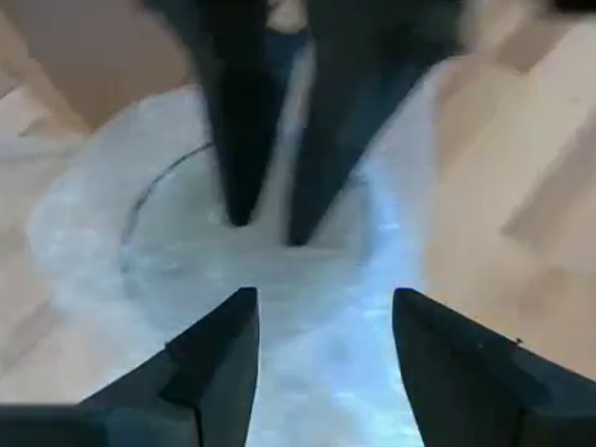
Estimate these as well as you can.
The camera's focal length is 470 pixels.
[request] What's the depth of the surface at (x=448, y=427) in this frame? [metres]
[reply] 0.078 m or so.
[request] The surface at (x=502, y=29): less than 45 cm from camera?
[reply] Yep
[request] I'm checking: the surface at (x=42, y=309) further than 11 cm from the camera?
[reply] Yep
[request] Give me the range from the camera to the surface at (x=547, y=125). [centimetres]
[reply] 28.7 cm or so.
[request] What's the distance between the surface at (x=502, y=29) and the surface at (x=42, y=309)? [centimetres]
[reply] About 34.9 cm apart.
